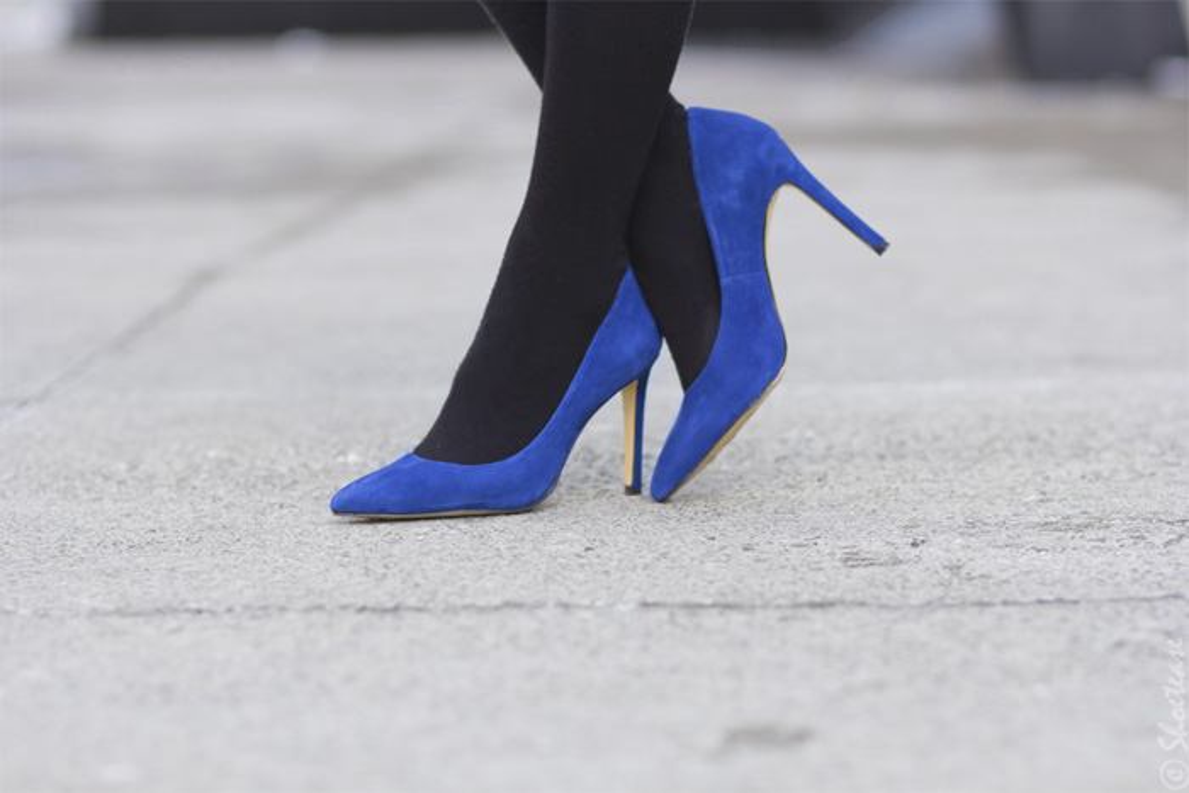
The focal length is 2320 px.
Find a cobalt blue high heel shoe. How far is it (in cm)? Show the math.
Location: (743, 281)
Edge pixels: (671, 494), (763, 124)
Apparent size = sqrt((763 - 671)**2 + (494 - 124)**2) = 381 px
Real size ~ 23.5 cm
Distance = focal length * real size / apparent size = 2320 * 23.5 / 381 = 143.1 cm
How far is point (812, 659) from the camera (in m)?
1.193
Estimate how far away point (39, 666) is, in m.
1.207
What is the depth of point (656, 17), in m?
1.374
